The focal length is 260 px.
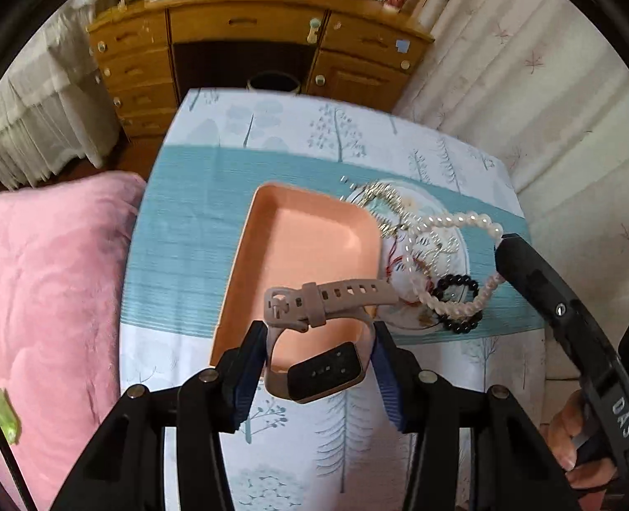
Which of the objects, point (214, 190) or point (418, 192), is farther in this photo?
point (418, 192)

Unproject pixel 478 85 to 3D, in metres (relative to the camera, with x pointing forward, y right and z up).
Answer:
(0.421, 0.398, 0.420)

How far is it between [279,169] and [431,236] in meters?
0.217

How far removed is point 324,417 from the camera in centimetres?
22.0

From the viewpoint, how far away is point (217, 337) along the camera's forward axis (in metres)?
0.188

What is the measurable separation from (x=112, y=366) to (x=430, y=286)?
1.757 feet

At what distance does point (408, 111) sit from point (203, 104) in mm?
741

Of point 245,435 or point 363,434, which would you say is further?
point 363,434

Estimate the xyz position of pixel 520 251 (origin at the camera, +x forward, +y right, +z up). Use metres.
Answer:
(0.083, 0.088, 0.002)

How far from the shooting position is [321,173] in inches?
12.22

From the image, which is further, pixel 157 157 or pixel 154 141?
pixel 154 141

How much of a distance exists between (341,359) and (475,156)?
0.501 m

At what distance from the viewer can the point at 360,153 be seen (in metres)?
0.336

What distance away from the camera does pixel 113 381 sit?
309 mm

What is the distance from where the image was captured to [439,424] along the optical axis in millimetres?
53

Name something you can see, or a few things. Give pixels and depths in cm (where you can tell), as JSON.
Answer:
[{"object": "curtain", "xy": [544, 108]}, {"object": "black bead bracelet", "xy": [462, 302]}, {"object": "wooden desk", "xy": [250, 25]}, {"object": "round bin", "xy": [273, 83], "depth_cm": 98.1}, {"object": "pink watch", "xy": [325, 373], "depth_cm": 11.9}, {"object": "small table", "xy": [275, 124], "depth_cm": 32.2}]

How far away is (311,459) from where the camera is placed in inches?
7.95

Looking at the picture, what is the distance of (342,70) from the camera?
702mm
